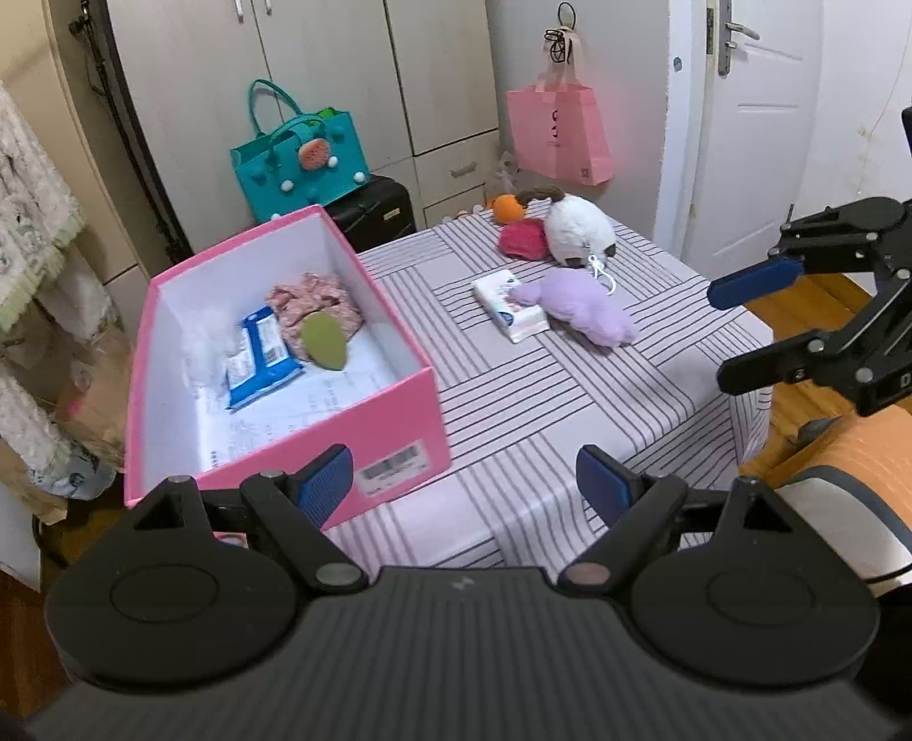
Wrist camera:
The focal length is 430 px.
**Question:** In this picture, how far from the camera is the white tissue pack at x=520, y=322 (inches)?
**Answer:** Roughly 15.3 in from the viewpoint.

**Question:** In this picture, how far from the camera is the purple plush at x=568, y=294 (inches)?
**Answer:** Roughly 14.8 in from the viewpoint.

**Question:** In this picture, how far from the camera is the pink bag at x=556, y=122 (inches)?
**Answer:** Roughly 39.9 in from the viewpoint.

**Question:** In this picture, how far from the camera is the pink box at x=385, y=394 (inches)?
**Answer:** Roughly 8.8 in from the viewpoint.

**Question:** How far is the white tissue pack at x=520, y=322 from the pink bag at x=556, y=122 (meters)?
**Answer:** It comes to 0.887 m.

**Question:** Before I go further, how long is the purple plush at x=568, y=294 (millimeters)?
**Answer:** I make the purple plush at x=568, y=294 about 103 mm.

